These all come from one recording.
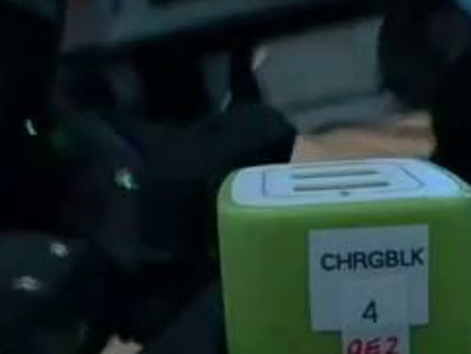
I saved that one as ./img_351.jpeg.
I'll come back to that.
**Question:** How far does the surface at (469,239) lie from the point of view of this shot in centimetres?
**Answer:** 7.4 cm from the camera.

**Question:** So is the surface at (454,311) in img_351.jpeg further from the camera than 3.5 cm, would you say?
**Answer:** Yes

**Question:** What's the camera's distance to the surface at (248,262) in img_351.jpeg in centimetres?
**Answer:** 7.5 cm.

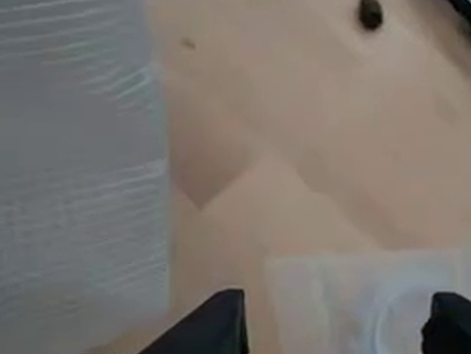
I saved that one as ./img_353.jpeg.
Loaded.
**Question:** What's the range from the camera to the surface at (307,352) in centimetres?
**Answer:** That's 22.4 cm.

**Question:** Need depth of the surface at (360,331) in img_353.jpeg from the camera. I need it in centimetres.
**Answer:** Roughly 23.4 cm from the viewpoint.

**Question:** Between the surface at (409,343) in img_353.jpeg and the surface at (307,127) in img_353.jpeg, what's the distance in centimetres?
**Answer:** It comes to 10.2 cm.

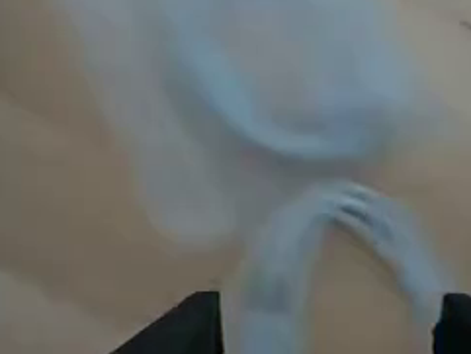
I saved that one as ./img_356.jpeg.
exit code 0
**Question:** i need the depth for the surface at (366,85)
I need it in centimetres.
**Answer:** Depth: 23.3 cm.

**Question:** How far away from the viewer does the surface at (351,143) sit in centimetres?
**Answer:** The depth is 22.3 cm.

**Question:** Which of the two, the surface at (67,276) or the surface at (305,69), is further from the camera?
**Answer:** It would be the surface at (305,69).

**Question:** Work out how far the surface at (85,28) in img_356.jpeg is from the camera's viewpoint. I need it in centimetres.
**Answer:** 20.3 cm, roughly.

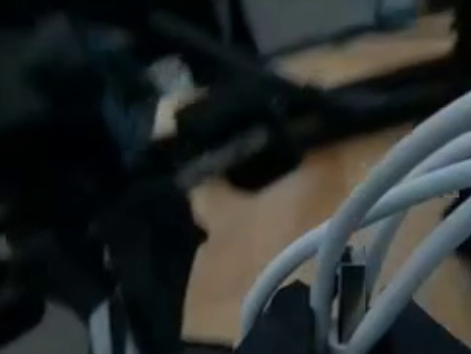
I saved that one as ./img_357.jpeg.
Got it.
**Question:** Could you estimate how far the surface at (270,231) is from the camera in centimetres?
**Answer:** It's roughly 53.7 cm from the lens.

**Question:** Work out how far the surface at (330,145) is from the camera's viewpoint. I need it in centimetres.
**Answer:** Somewhere near 60.2 cm.

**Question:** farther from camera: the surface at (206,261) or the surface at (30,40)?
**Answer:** Probably the surface at (206,261).

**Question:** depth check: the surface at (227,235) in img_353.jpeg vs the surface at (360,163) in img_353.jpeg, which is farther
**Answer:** Probably the surface at (360,163) in img_353.jpeg.

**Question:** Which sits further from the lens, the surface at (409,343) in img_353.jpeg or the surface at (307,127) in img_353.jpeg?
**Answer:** The surface at (307,127) in img_353.jpeg is further away.

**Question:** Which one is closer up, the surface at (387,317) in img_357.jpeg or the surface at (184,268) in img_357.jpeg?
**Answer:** That would be the surface at (387,317) in img_357.jpeg.

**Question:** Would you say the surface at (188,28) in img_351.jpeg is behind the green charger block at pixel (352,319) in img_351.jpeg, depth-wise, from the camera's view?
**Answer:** Yes

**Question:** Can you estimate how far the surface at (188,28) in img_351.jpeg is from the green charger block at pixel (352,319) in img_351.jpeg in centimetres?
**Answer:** My estimate is 80.2 cm.

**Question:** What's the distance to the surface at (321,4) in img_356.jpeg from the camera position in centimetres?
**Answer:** Around 23.7 cm.

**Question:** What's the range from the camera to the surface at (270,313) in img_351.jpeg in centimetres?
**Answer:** It's 7.6 cm away.

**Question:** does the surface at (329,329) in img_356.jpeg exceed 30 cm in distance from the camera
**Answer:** No

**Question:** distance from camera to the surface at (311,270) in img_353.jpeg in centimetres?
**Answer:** 24.3 cm from the camera.

